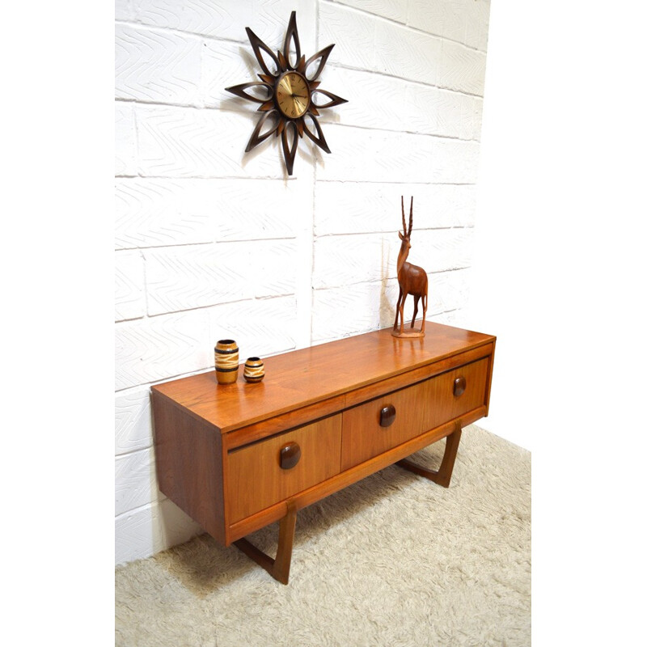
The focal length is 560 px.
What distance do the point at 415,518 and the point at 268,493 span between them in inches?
28.8

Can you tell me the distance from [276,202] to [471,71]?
129 cm

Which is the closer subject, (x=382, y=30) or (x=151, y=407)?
(x=151, y=407)

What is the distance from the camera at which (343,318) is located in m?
2.23

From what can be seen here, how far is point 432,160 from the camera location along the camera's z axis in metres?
2.46

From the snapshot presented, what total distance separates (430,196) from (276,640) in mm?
1827

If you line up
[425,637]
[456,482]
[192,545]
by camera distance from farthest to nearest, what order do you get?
[456,482]
[192,545]
[425,637]

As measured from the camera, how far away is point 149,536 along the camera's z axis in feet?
5.95

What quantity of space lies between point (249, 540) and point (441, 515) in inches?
28.1

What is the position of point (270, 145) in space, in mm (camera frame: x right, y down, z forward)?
(-173, -582, 1834)

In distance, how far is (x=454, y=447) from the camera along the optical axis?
225cm

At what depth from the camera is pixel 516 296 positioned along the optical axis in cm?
270

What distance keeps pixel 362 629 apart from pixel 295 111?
157cm

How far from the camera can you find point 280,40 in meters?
1.78

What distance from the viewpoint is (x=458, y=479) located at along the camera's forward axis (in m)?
2.35

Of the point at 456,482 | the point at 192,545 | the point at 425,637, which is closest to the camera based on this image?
the point at 425,637

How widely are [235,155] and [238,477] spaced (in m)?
0.97

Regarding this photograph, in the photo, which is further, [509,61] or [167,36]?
[509,61]

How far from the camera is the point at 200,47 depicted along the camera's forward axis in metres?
1.61

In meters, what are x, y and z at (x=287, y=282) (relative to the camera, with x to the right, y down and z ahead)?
(-0.13, -0.15, 2.00)

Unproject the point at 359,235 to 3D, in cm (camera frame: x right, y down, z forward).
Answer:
(14, -35, 221)

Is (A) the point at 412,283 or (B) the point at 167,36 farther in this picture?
(A) the point at 412,283

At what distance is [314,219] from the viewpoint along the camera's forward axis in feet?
6.64
